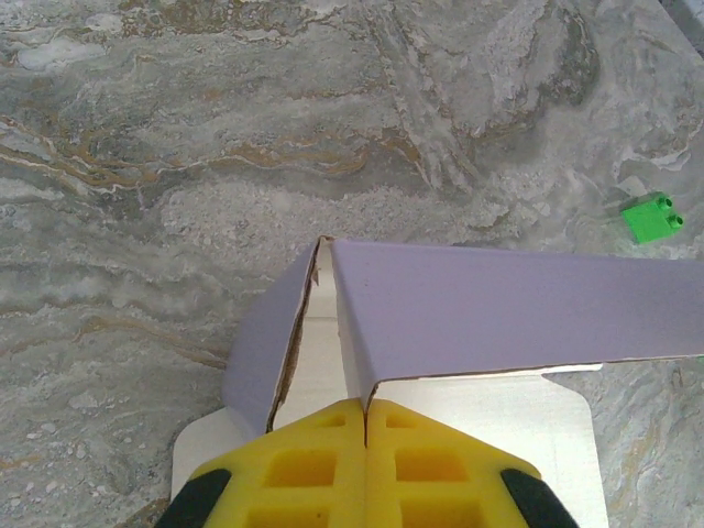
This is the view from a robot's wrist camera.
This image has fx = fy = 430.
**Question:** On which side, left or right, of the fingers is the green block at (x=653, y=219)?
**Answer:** right

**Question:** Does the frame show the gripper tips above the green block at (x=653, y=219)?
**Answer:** No.

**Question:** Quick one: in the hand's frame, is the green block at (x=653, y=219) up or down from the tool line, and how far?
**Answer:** Down 1.6 inches.

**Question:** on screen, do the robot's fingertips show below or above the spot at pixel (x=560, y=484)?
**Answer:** Above.

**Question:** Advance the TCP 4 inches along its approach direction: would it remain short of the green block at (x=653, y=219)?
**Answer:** Yes.

